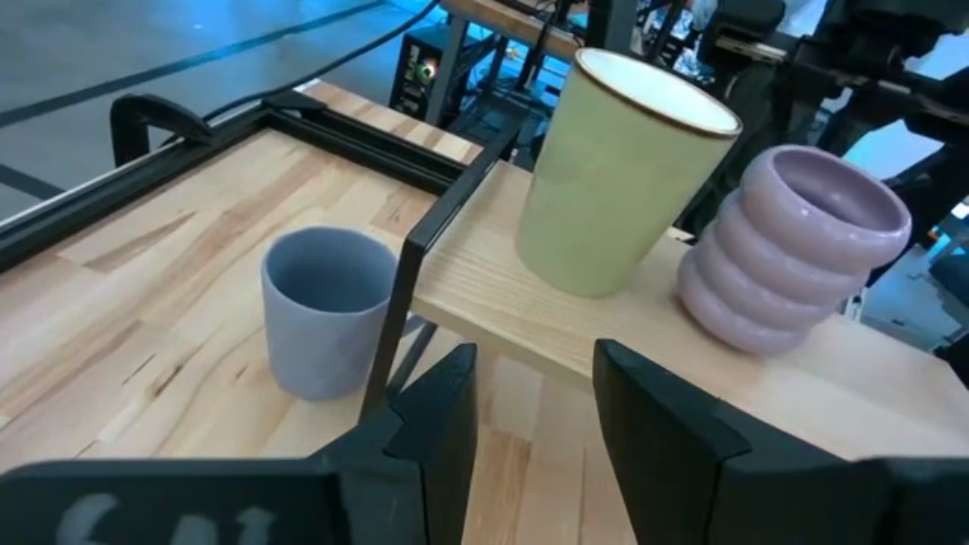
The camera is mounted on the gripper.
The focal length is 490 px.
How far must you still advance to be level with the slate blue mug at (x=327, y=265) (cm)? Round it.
About 24 cm.
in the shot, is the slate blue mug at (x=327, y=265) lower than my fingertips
No.
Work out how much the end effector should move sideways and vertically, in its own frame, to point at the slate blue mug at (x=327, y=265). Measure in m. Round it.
0.13 m left and 0.06 m down.
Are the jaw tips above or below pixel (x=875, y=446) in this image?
Above.
